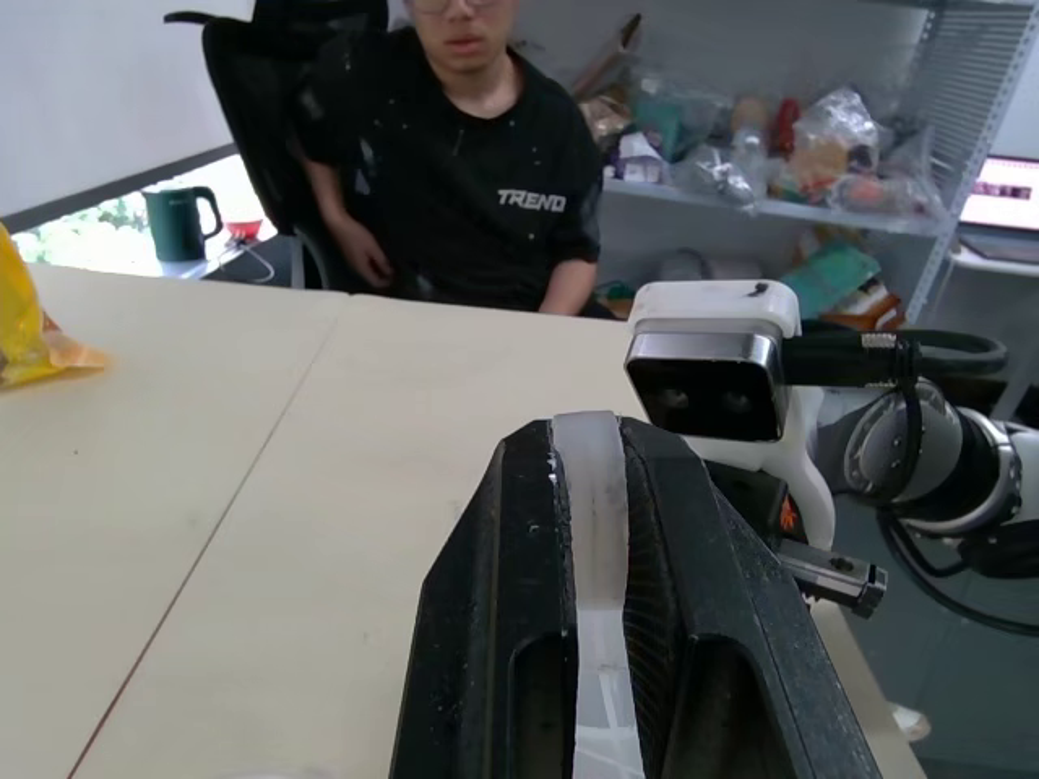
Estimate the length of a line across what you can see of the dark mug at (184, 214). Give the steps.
Physical size ~ 15.1 cm
Edges: (182, 190), (188, 259)
Apparent size = sqrt((188 - 182)**2 + (259 - 190)**2) = 69 px
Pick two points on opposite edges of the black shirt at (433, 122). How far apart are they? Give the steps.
Physical size ~ 43.7 cm
Edges: (366, 38), (551, 268)
Apparent size = sqrt((551 - 366)**2 + (268 - 38)**2) = 295 px
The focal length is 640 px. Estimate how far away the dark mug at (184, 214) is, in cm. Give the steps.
Depth = focal length * physical size / apparent size = 640 * 15.1 / 69 = 140.1 cm
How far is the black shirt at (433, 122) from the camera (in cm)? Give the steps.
Depth = focal length * physical size / apparent size = 640 * 43.7 / 295 = 94.8 cm
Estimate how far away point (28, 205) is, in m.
0.919
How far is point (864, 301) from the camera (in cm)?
151.3
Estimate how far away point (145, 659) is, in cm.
30.4
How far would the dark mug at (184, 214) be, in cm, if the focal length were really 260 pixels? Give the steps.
Depth = focal length * physical size / apparent size = 260 * 15.1 / 69 = 56.9 cm
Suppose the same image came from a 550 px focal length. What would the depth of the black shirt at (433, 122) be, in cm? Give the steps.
Depth = focal length * physical size / apparent size = 550 * 43.7 / 295 = 81.5 cm
